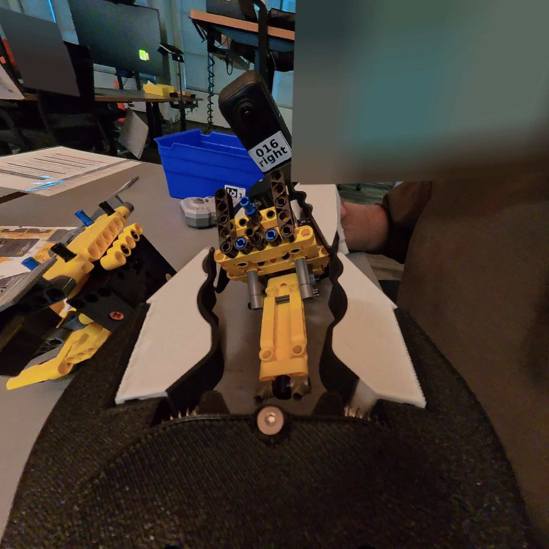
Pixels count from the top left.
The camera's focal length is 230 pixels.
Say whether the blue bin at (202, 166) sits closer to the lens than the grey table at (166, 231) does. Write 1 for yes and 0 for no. 0
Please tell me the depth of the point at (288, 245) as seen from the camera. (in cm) About 11.7 centimeters
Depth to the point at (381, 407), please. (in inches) About 2.3 inches
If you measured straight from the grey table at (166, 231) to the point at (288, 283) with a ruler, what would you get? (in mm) About 298 millimeters
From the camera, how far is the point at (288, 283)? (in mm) About 131 millimeters
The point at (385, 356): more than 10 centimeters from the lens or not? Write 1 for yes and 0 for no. 0
